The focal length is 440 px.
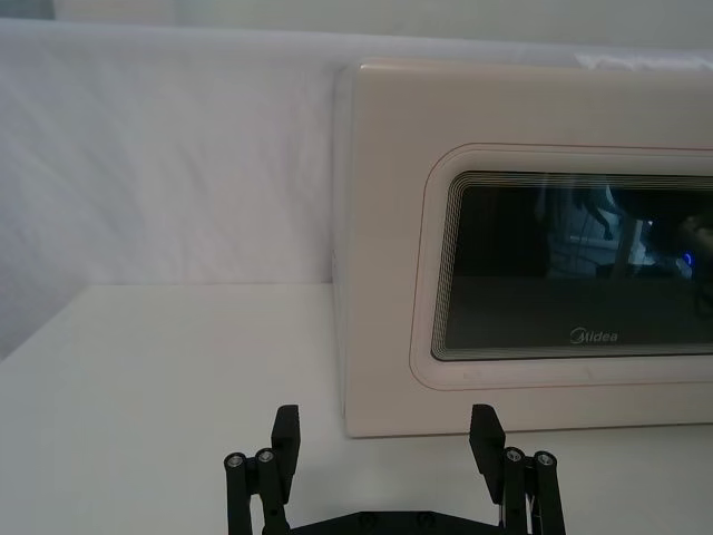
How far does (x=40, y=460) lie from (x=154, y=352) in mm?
130

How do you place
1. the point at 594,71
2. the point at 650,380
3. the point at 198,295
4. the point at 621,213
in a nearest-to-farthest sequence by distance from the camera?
the point at 594,71
the point at 621,213
the point at 650,380
the point at 198,295

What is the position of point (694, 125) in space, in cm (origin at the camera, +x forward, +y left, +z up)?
(23.3, -17.8, 7.6)

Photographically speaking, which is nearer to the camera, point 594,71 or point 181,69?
point 594,71

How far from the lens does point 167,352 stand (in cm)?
41.2

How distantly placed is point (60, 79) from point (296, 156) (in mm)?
249

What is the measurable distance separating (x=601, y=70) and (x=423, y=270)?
138 millimetres

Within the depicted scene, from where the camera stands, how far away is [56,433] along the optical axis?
31.5cm

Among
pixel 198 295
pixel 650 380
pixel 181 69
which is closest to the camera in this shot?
pixel 650 380

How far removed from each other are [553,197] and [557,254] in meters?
0.038

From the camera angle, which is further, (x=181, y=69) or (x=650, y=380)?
(x=181, y=69)

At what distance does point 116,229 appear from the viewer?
1.689 feet

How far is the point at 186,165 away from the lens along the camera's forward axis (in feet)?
1.628

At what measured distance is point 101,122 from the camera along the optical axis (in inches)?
18.36

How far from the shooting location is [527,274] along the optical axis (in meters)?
0.270

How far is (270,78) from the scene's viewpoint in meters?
0.470

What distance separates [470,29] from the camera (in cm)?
57.9

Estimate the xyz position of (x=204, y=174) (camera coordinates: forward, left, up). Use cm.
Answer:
(50.3, 17.8, 10.7)

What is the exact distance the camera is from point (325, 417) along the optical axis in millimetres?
350

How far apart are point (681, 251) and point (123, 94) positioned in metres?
0.514

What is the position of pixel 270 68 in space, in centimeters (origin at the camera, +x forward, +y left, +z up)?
(46.6, 9.6, 21.1)

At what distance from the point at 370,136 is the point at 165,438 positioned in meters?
0.259

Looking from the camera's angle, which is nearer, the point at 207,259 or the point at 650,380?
the point at 650,380
